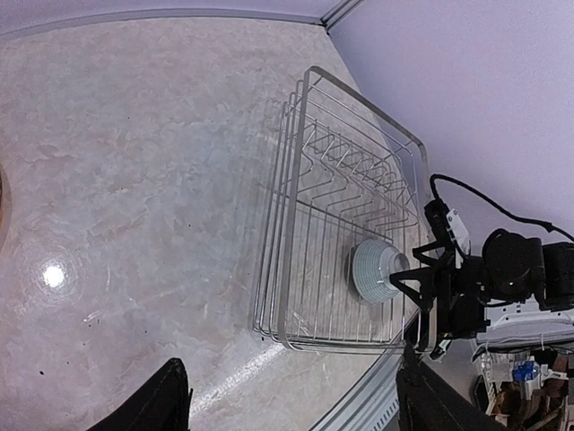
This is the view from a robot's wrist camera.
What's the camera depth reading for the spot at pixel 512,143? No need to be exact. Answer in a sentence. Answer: The camera is separated from the spot at pixel 512,143 by 56 centimeters.
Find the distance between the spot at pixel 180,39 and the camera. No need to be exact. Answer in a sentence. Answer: The spot at pixel 180,39 has a depth from the camera of 45 centimeters.
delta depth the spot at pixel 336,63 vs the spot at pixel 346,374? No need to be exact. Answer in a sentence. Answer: The distance from the camera to the spot at pixel 336,63 minus the distance to the spot at pixel 346,374 comes out to 22 centimeters.
